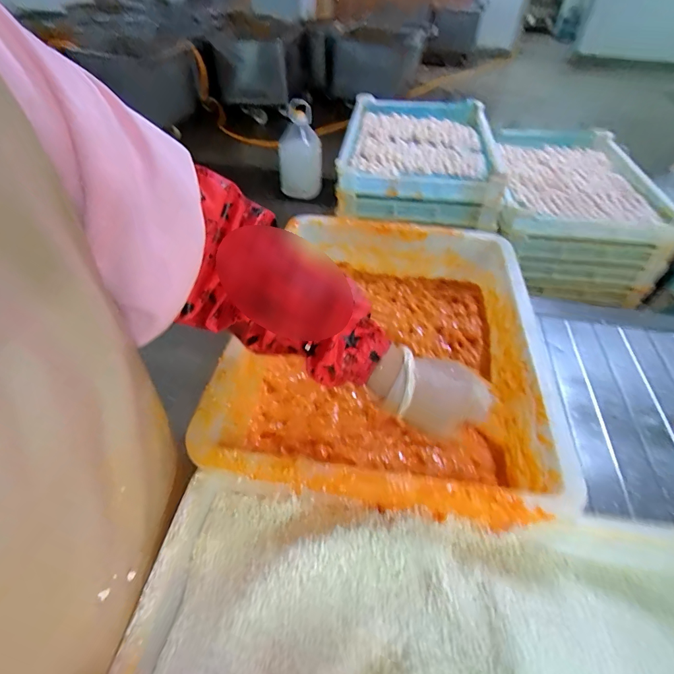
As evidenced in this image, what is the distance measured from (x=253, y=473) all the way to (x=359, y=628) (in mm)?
155

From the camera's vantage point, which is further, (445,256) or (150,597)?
(445,256)

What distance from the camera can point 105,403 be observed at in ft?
0.850

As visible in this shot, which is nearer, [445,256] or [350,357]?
[350,357]

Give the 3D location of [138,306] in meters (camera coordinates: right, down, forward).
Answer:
(-0.151, -0.023, 0.311)

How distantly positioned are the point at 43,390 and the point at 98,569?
0.118 m

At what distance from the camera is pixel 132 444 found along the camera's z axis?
30.1cm

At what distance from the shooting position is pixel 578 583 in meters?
0.370

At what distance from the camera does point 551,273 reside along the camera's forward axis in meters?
1.000

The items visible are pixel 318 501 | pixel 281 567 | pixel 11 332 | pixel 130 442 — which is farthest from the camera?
pixel 318 501

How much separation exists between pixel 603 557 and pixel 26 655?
459mm

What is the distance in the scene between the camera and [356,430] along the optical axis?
515 mm

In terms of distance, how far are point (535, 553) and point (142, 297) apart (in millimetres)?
412

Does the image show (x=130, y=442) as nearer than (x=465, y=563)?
Yes

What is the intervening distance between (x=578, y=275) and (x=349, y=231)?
642 millimetres

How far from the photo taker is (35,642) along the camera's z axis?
0.199m

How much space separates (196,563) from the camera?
37.2 centimetres

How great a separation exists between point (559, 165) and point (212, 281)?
125.3cm

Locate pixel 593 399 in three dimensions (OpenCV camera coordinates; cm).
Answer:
(41.3, 10.0, 65.6)

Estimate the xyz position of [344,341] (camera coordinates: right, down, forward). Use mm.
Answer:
(7, 4, 370)

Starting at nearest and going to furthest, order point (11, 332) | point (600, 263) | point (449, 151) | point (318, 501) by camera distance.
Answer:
point (11, 332), point (318, 501), point (600, 263), point (449, 151)

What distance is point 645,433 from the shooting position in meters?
0.595

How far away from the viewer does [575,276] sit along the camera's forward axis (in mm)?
1014
